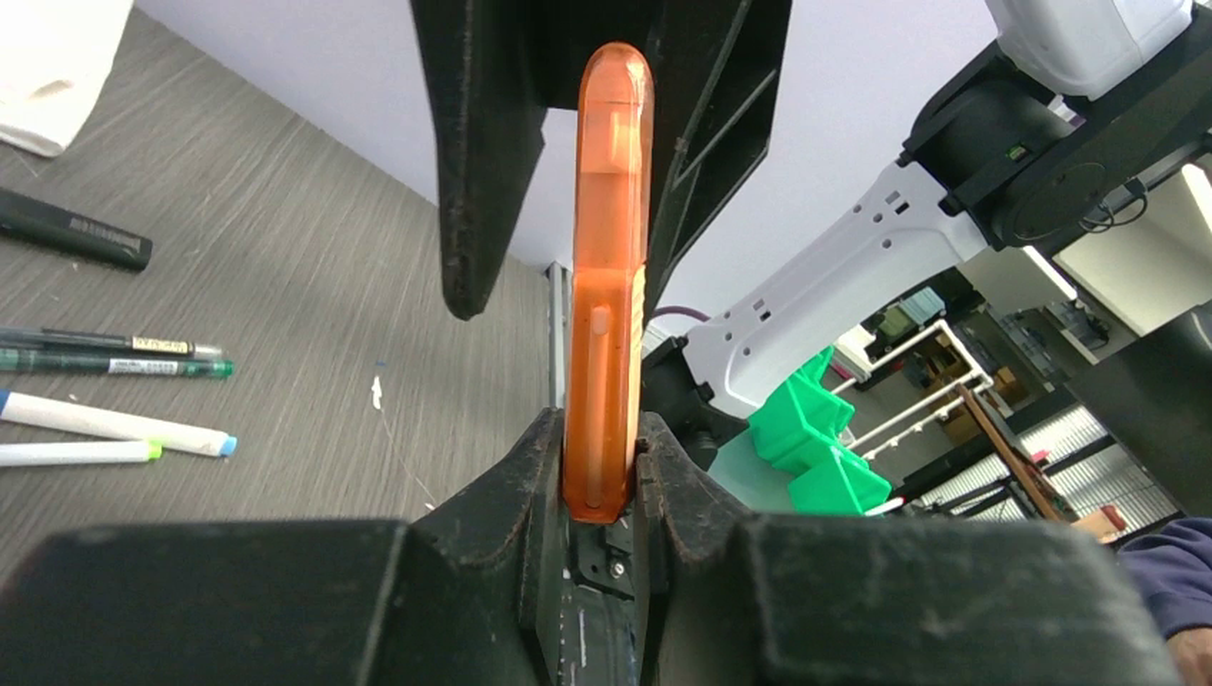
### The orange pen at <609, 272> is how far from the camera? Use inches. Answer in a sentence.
The orange pen at <609, 272> has a depth from the camera of 4.2 inches.

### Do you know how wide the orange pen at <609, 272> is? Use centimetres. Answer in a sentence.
The width across the orange pen at <609, 272> works out to 1.2 centimetres.

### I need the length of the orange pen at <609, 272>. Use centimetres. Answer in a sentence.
In the real world, the longest dimension of the orange pen at <609, 272> is about 8.5 centimetres.

